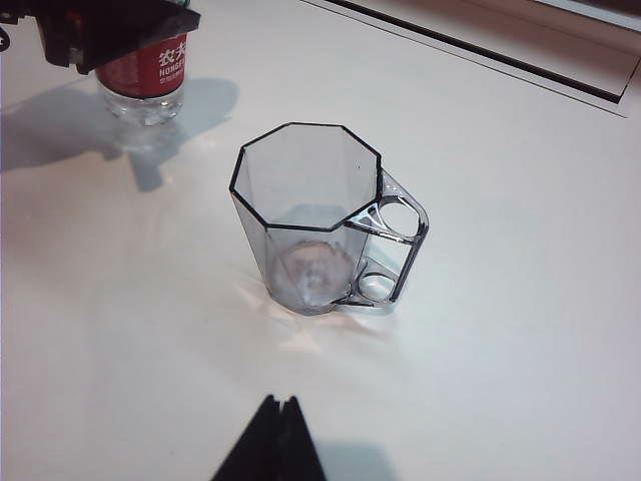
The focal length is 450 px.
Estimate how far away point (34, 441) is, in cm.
25.2
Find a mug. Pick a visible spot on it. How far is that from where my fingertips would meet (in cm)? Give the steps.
Where the fingertips would meet: pixel (283, 416), depth ≈ 9.6 cm
Mug: pixel (310, 187), depth ≈ 28.7 cm
Forward = object depth − fingertip depth = 28.7 − 9.6 = 19.1 cm
Right of the fingertips ≈ -0.1 cm
Down from the fingertips ≈ -7.0 cm
Total distance = √(forward² + right² + down²) = √(19.1² + (-0.1)² + (-7.0)²) = 20.3 cm
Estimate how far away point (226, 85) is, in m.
0.443
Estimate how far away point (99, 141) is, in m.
0.394
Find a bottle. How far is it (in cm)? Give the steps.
Position in the image: (141, 84)
Opposite edges: (106, 102), (184, 73)
Size in pixels = √((184 − 106)² + (102 − 73)²) = 83 px
Real size ≈ 6.3 cm
Distance from the camera = focal length × real size ÷ size in pixels = 450 × 6.3 ÷ 83 = 34.2 cm
